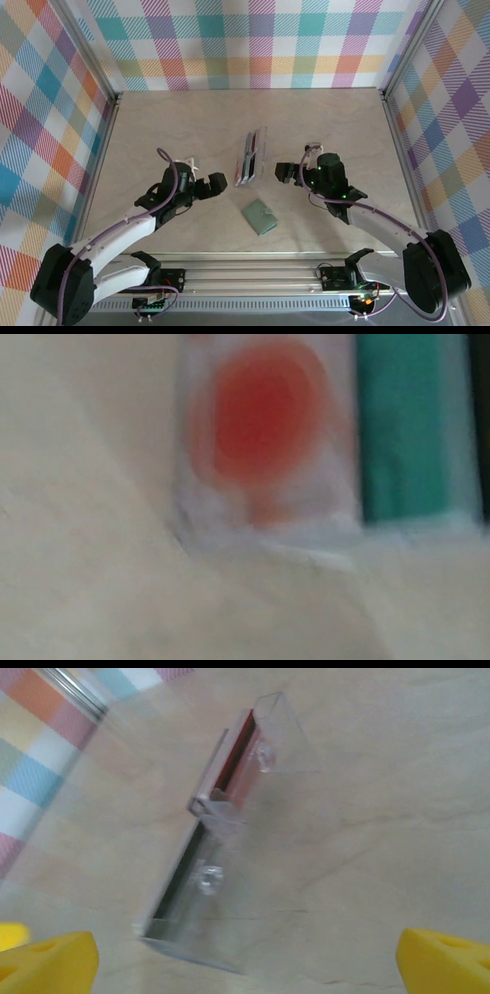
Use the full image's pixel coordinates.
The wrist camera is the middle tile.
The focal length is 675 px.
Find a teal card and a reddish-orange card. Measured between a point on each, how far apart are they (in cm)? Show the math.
Teal card: pixel (417, 399), depth ~ 19.7 cm
Reddish-orange card: pixel (266, 408), depth ~ 20.8 cm
Gap in the image plane ~ 4.4 cm
Depth gap = 20.8 - 19.7 = 1.1 cm
Total distance = sqrt(gap in the image plane**2 + depth gap**2) = sqrt(4.4**2 + 1.1**2) = 4.5 cm
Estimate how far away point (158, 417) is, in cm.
22.6
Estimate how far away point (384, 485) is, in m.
0.196
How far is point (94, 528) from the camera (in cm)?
20.5
